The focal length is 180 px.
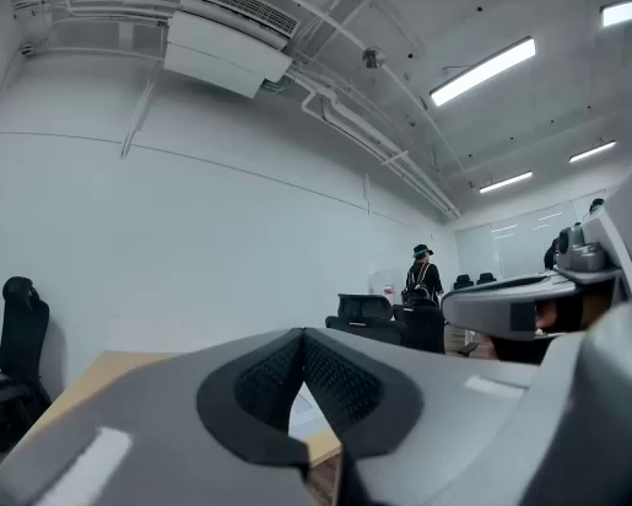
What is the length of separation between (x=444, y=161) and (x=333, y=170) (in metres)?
3.913

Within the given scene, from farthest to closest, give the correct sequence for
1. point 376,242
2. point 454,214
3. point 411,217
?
point 454,214 → point 411,217 → point 376,242

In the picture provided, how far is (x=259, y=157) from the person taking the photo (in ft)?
5.009

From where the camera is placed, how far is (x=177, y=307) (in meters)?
0.991

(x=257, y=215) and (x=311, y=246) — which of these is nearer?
(x=257, y=215)

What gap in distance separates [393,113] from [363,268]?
9.190ft

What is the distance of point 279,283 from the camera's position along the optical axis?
149.5 centimetres

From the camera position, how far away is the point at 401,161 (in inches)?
103.24

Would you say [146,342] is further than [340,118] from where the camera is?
No

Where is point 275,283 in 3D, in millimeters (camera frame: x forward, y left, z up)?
(1477, 328, -247)

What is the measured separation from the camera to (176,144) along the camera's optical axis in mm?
1051

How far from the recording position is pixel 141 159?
0.887 meters

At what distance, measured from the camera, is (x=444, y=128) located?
288.0 centimetres

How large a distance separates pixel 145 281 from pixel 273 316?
937 millimetres

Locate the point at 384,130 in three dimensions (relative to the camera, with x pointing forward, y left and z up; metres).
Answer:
(2.442, -1.088, 1.875)

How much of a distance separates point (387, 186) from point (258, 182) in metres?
2.479

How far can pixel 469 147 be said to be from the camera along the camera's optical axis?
133.70 inches

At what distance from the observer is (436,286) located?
81.29 inches

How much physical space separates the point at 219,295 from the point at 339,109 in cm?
194.8

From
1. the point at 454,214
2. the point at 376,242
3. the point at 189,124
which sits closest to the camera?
the point at 189,124

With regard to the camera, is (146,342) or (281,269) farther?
(281,269)

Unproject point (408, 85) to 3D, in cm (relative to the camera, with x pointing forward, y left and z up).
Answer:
(198.9, -141.5, 246.5)

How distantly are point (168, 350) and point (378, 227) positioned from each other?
2.717 meters
